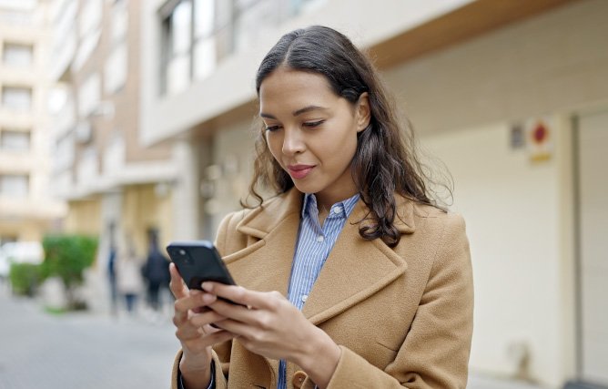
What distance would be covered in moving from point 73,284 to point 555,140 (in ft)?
42.9

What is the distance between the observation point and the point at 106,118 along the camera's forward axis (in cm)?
2733

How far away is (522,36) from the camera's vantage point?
696 cm

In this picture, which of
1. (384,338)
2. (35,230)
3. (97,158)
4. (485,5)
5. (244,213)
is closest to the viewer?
(384,338)

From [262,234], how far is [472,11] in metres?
5.14

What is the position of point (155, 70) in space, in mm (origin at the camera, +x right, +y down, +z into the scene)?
(-3187, -2651, 14641)

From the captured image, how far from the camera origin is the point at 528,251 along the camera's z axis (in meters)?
6.90

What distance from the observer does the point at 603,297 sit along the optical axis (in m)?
6.26

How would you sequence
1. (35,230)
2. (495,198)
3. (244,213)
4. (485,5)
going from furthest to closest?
(35,230) > (495,198) > (485,5) > (244,213)

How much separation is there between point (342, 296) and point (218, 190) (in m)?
13.0

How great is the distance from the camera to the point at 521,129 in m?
6.99

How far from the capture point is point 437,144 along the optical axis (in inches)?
320

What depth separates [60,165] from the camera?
36688mm

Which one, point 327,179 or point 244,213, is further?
point 244,213

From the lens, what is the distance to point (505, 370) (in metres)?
7.14

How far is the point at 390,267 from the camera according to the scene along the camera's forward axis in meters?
1.69

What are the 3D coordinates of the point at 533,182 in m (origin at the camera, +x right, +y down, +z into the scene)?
(2.31, -0.12, 6.86)

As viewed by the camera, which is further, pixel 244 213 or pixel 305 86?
pixel 244 213

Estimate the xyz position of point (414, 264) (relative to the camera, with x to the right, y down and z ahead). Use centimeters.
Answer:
(27, 17, 169)

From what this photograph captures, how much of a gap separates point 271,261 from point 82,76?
31629mm

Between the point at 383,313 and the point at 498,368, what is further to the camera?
the point at 498,368

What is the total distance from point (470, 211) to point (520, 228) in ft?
2.46

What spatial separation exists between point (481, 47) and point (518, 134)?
1.12 meters
